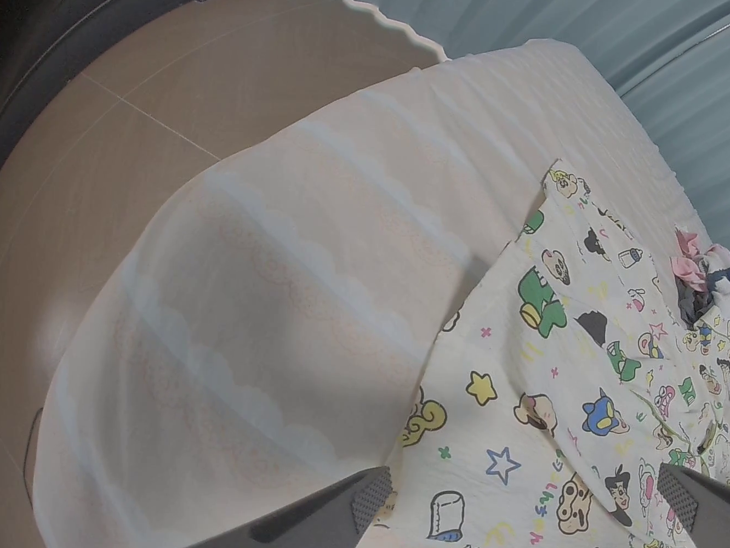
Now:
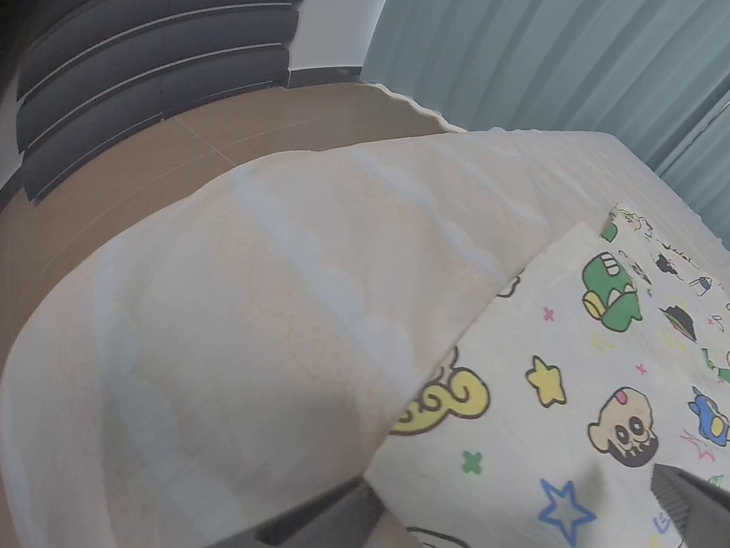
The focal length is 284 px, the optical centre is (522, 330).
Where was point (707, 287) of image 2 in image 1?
[636, 259]
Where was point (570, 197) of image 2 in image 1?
[495, 174]
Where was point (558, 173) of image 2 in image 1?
[487, 135]
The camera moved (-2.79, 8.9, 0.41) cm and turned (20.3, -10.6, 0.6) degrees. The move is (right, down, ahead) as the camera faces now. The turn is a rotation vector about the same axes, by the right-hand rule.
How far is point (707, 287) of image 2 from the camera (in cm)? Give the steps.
Match in image 1: (636, 259)
Lens distortion: too large to triangulate
Depth by eye ≈ 35.0 cm
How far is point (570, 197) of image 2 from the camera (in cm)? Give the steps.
Match in image 1: (495, 174)
Lens distortion: too large to triangulate
Depth by eye ≈ 28.3 cm
